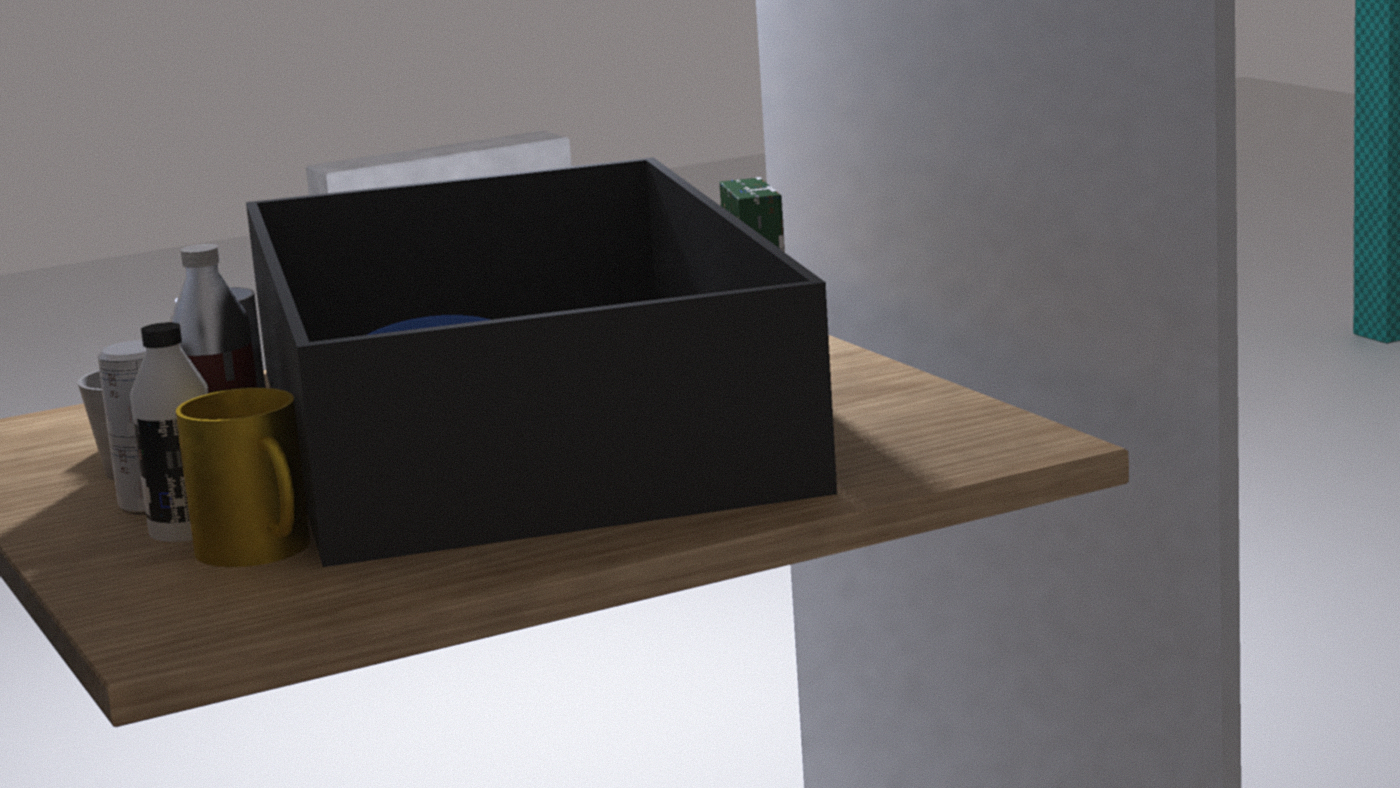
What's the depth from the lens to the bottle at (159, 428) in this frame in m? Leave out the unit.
1.88

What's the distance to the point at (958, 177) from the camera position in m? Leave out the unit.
2.28

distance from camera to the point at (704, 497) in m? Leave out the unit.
1.89

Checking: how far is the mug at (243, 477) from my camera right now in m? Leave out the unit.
1.82

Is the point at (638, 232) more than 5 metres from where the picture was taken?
No

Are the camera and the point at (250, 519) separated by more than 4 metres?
No

